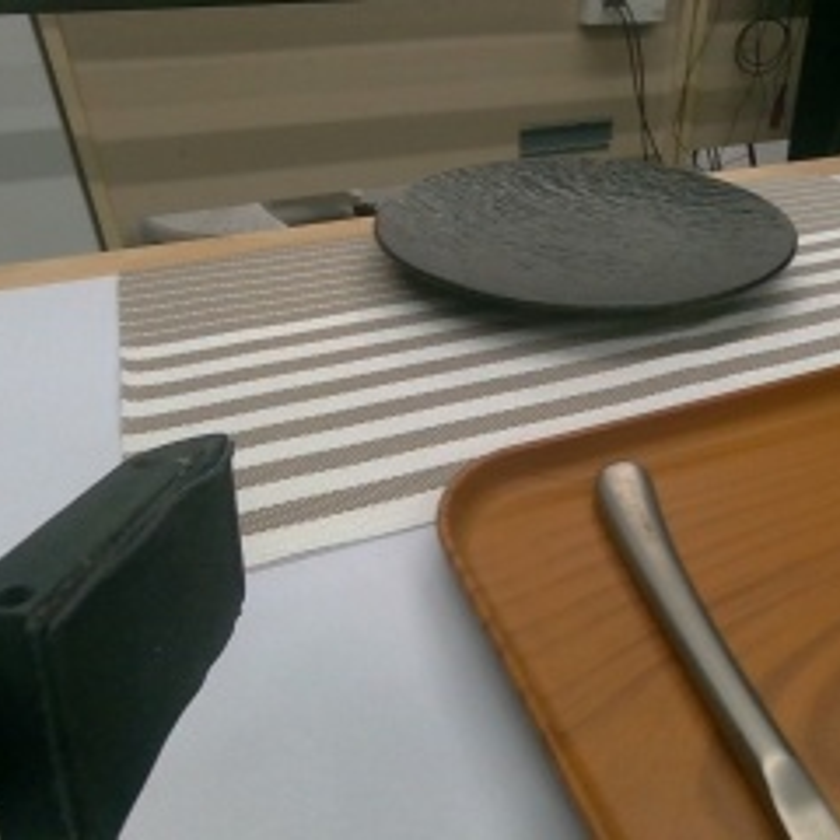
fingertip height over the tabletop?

Roughly 3.2 in

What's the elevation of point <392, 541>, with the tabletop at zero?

Roughly 0.0 in

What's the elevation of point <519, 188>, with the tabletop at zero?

Roughly 0.8 in

